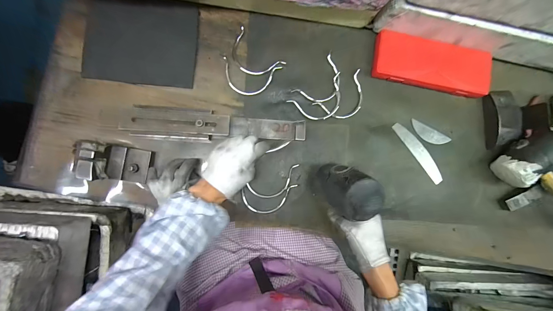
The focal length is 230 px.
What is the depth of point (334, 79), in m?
0.48
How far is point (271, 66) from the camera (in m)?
0.47
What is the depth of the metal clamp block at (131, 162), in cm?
43.1
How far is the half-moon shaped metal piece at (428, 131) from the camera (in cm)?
51.2
